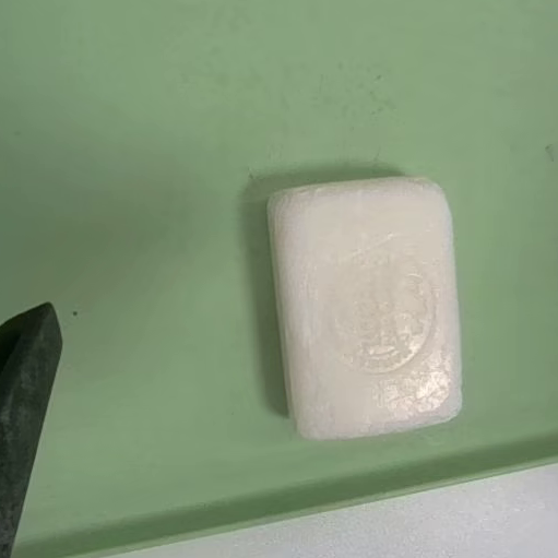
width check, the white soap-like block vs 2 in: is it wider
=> yep
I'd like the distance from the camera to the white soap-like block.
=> 9.2 in
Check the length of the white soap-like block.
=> 3.4 in
